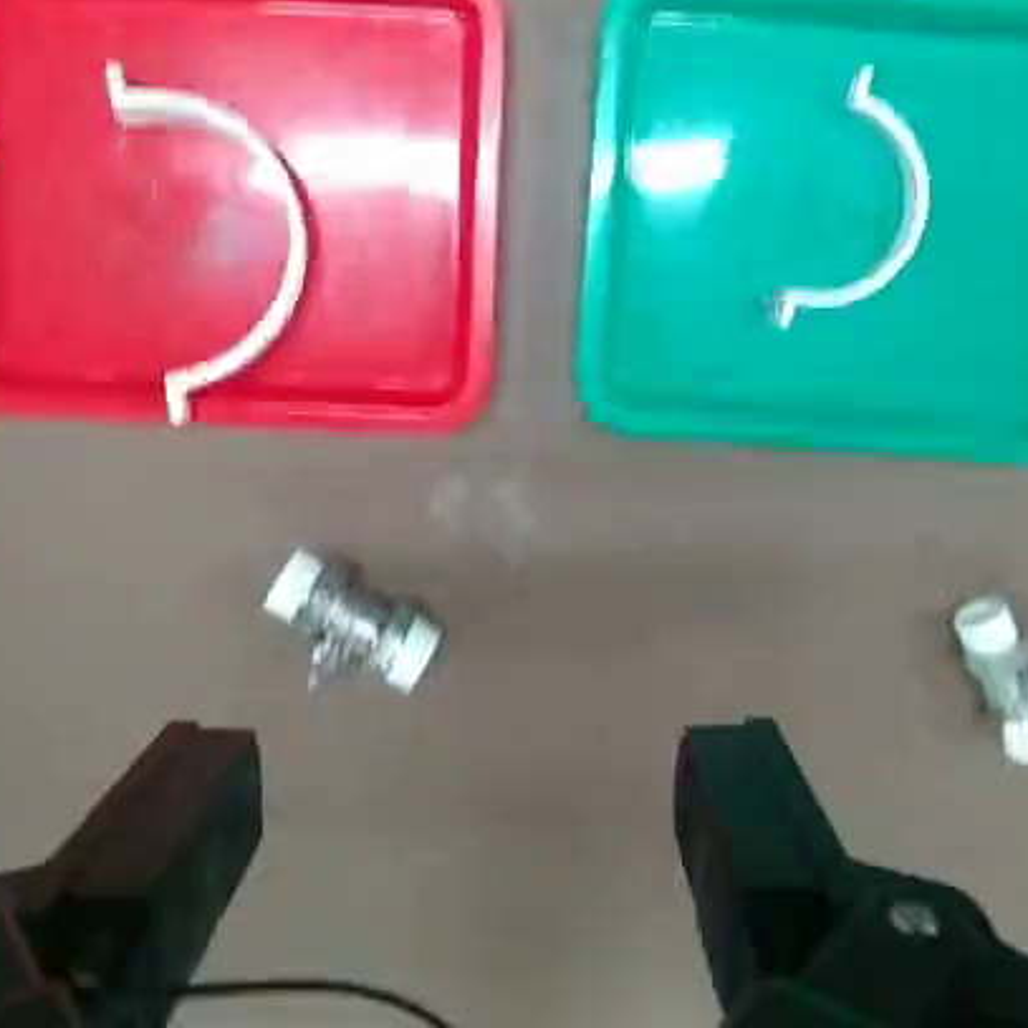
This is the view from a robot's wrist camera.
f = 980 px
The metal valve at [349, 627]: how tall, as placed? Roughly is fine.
about 3 cm
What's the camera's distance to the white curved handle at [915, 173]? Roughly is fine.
about 56 cm
